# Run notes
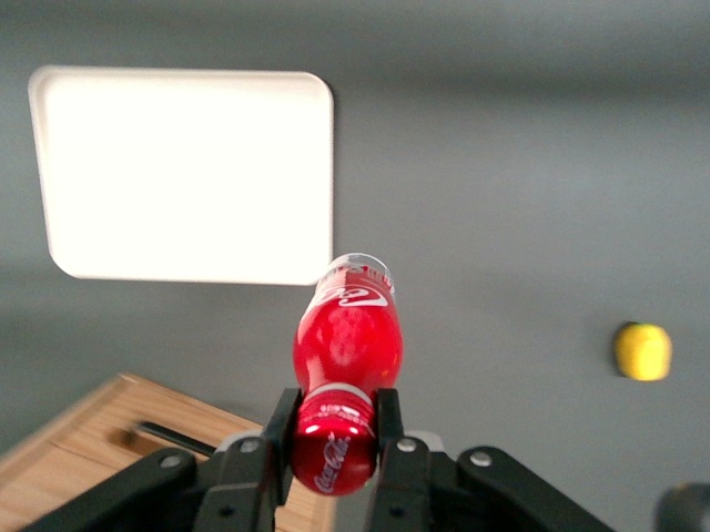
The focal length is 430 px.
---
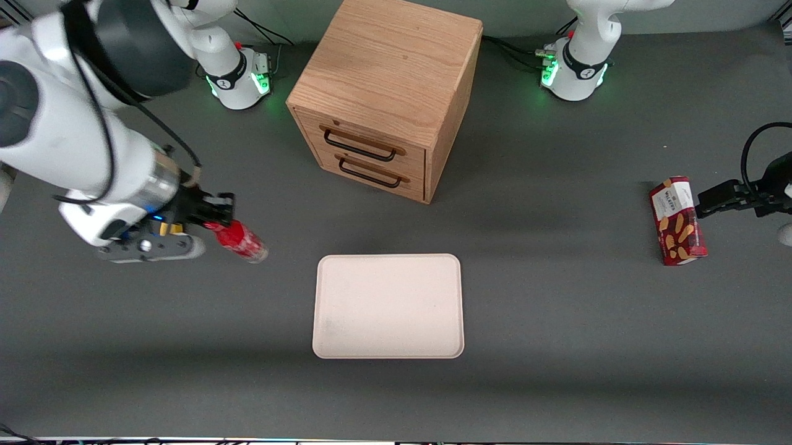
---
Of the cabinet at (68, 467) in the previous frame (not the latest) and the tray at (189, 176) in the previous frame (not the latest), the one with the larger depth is the tray.
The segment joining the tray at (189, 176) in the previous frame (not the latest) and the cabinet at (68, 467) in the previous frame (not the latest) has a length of 13.9in.
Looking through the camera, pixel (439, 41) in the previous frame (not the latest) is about 20.2in away.
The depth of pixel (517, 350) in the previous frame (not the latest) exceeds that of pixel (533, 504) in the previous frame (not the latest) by 20.2in.
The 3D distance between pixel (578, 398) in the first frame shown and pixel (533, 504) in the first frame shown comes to 24.2in.
